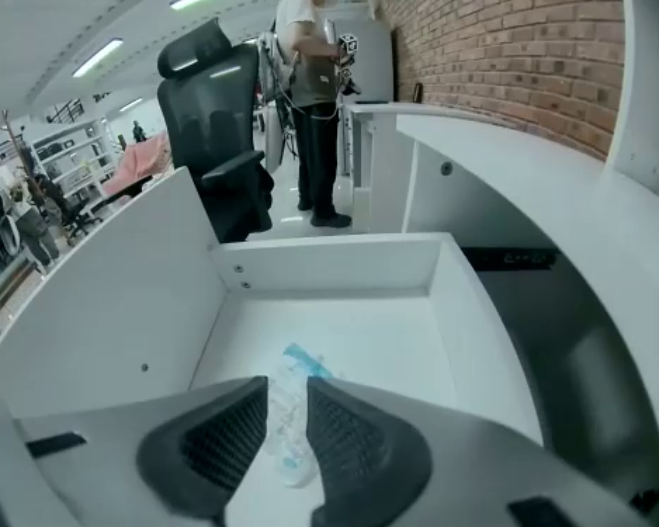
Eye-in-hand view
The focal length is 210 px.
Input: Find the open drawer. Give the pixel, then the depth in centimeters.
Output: <325, 264>, 25 cm
